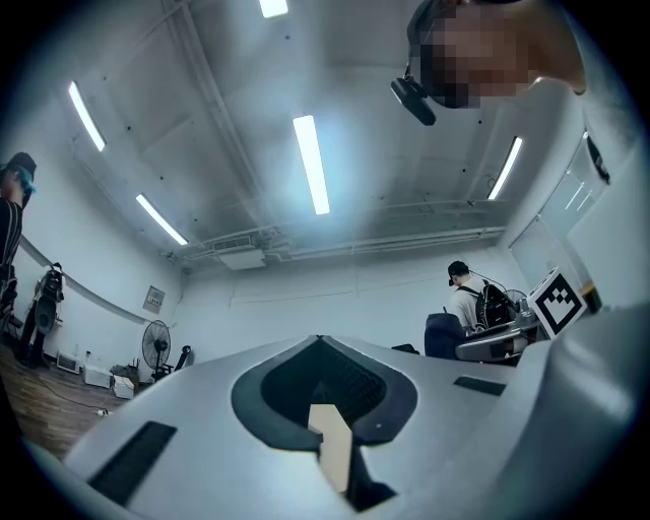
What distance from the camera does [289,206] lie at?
280.0cm

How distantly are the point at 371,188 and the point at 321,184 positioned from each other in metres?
1.566

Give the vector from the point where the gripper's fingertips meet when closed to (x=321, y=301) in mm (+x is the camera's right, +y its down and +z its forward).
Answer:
(-47, 701, 2637)

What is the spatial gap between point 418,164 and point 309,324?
3629 mm

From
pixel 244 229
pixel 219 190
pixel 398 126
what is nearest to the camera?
pixel 398 126

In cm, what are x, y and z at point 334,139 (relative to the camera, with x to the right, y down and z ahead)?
(17.4, -189.6, 203.3)

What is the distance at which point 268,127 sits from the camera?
1644 millimetres

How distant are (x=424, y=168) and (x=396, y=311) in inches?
110.20

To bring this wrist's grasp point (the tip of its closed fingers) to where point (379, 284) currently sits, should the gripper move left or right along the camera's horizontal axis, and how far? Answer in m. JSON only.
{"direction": "right", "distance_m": 1.034}

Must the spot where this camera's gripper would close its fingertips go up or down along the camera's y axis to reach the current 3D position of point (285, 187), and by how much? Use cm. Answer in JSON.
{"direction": "up", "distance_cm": 131.8}

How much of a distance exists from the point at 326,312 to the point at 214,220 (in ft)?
9.439

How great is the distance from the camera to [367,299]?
2.632 meters

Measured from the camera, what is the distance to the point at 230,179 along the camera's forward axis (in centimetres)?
196.6

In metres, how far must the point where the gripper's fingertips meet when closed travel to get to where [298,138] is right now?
1.681

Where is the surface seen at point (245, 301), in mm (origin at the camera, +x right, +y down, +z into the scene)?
(-1651, 868, 2966)

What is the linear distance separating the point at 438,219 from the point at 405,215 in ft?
3.648

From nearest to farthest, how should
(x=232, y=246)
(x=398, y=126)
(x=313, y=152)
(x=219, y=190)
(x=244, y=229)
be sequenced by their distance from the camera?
(x=313, y=152), (x=398, y=126), (x=219, y=190), (x=232, y=246), (x=244, y=229)

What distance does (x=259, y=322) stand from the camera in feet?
8.802

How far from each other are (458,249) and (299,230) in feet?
11.948

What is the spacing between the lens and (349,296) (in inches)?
106.92

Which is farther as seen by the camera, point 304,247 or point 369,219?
point 369,219

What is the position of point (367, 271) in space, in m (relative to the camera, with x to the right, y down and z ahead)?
(0.854, 0.227, 2.923)

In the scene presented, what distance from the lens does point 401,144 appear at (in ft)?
6.867

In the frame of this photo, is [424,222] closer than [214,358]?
No

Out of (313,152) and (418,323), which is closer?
(313,152)

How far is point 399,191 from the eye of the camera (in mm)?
2872

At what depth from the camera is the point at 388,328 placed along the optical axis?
229.6cm
